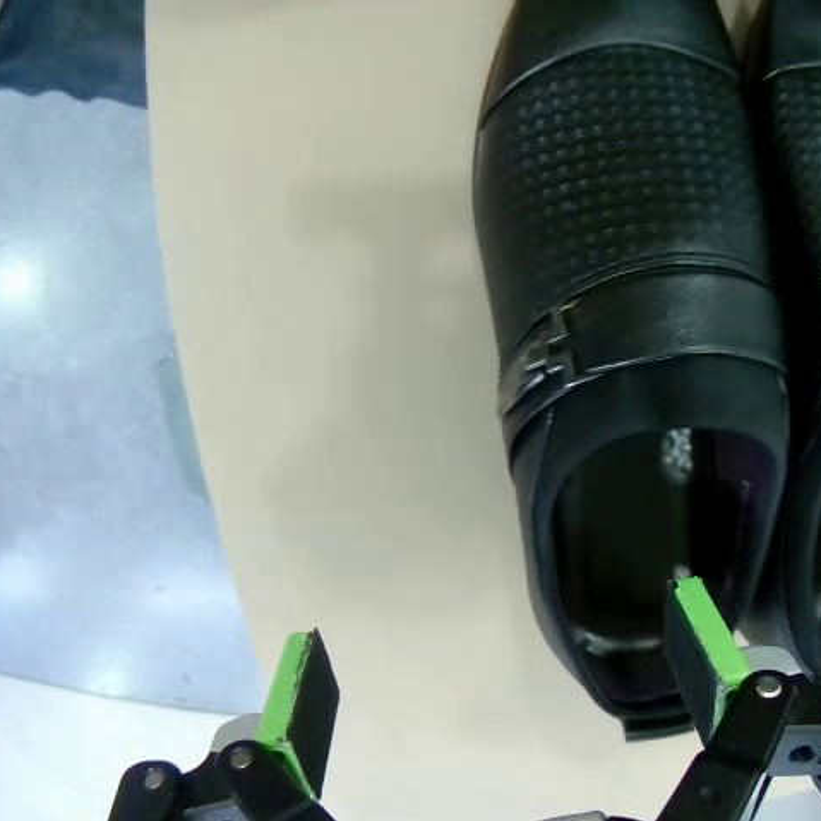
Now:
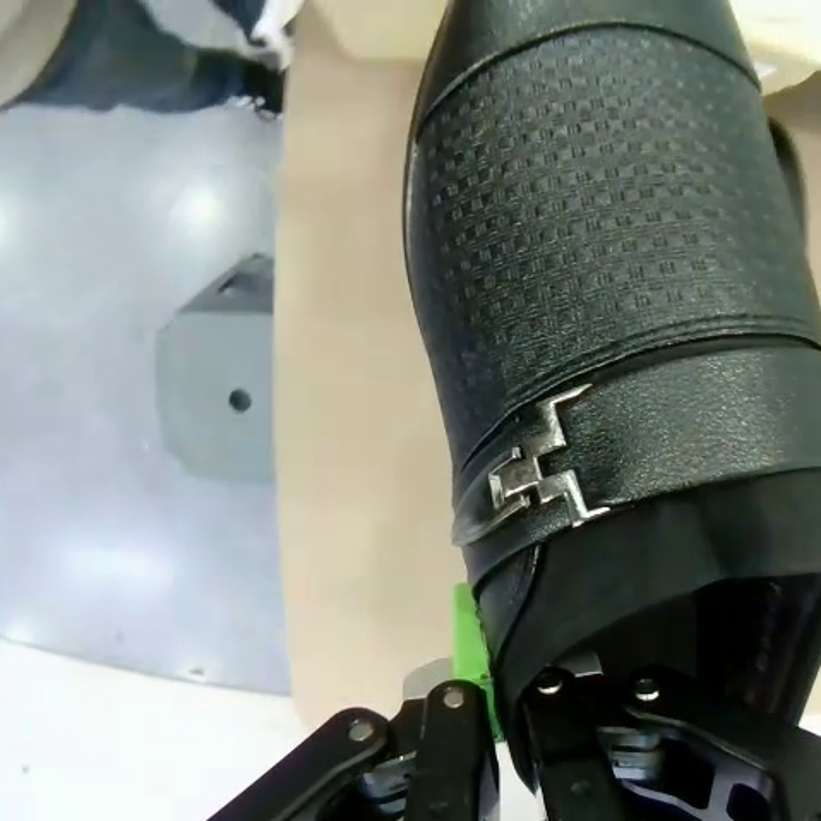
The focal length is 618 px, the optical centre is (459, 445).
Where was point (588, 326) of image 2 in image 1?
moved
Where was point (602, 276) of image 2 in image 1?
moved
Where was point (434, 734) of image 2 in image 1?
on the gripper
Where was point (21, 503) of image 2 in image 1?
[72, 552]
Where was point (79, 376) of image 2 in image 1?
[111, 416]
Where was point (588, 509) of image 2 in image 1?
moved
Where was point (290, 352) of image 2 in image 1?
[196, 360]
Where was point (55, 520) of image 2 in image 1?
[108, 566]
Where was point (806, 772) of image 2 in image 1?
on the gripper
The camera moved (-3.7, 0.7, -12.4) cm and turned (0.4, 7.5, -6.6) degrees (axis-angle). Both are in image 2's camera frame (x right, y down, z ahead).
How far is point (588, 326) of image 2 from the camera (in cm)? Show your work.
In image 1: it moved, so can't triangulate
Depth: about 10.3 cm
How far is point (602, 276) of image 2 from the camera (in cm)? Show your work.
In image 1: it moved, so can't triangulate
Depth: about 10.3 cm
